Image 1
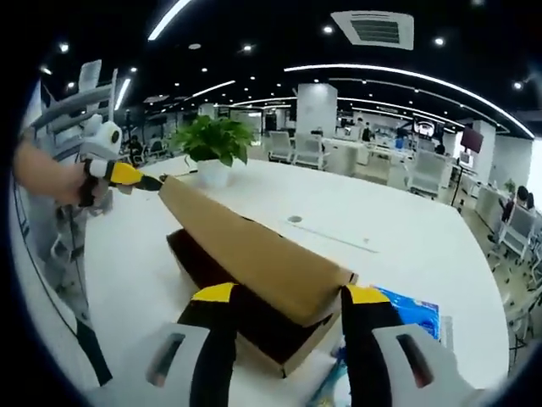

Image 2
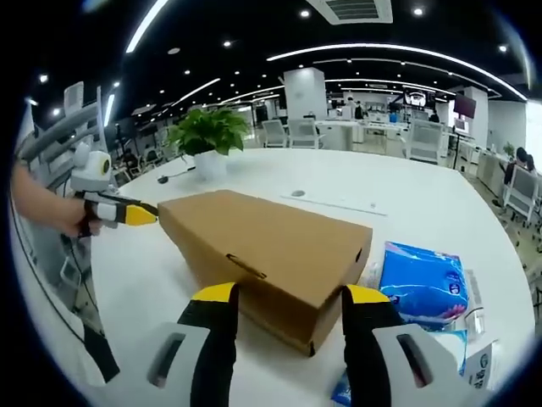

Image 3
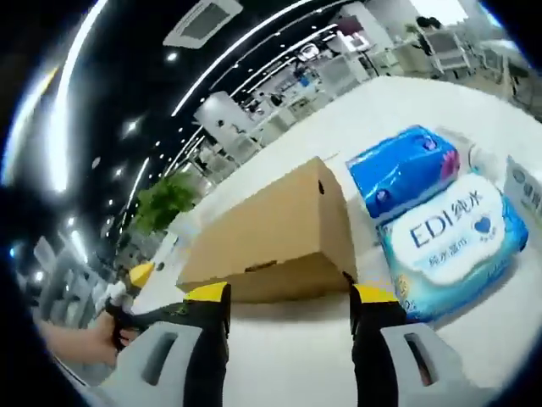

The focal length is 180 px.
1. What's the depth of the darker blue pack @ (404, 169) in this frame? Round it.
roughly 16 cm
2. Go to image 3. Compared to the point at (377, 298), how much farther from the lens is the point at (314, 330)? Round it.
roughly 8 cm
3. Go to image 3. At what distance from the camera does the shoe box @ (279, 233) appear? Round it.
roughly 17 cm
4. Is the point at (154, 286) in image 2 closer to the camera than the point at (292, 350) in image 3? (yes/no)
no
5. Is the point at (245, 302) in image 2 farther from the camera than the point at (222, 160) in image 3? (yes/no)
no
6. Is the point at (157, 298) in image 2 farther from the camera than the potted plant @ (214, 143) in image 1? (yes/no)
no
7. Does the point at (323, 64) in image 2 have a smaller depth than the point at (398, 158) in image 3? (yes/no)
no
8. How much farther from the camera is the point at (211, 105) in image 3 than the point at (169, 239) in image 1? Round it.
442 cm
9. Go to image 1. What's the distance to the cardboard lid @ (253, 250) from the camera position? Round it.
roughly 11 cm
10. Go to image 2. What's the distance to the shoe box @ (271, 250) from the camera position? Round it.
roughly 14 cm
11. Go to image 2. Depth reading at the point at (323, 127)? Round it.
roughly 283 cm
